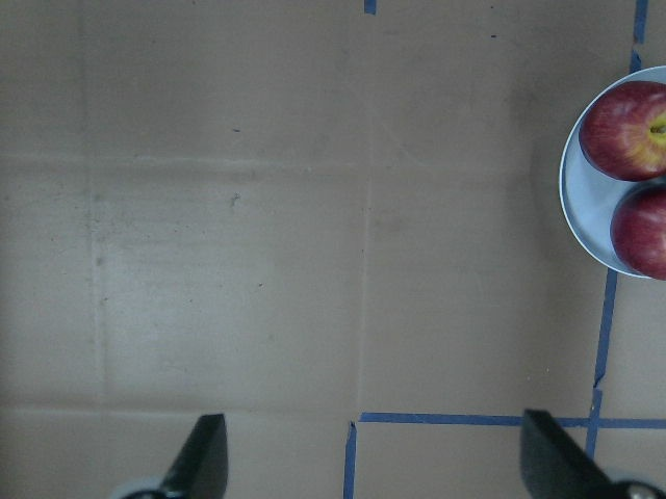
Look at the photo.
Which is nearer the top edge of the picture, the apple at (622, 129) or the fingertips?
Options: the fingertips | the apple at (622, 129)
the apple at (622, 129)
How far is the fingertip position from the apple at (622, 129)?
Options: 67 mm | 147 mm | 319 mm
319 mm
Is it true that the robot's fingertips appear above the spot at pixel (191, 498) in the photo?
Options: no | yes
yes
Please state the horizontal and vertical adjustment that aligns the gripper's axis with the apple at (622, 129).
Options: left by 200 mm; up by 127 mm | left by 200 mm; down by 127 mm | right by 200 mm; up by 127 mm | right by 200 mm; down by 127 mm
right by 200 mm; up by 127 mm
